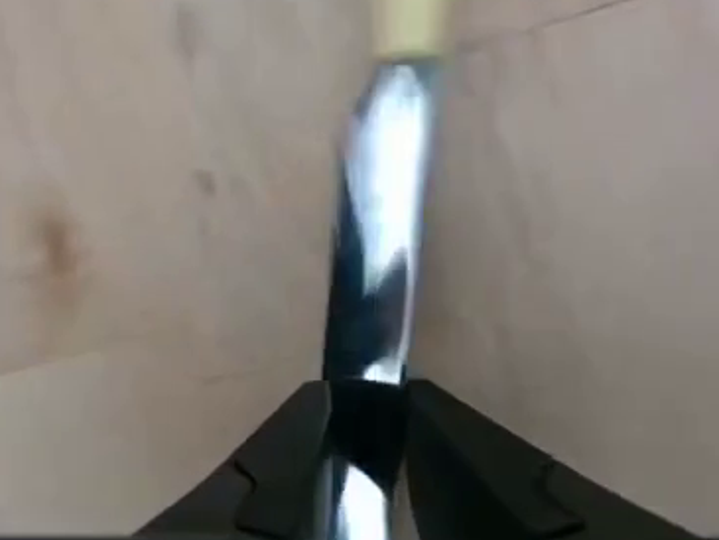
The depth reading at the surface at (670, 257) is 0.09m.
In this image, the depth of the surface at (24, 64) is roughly 0.10m.
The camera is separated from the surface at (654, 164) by 0.09m.
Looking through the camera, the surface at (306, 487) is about 0.07m away.
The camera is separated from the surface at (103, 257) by 0.10m.
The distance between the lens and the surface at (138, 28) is 0.10m.
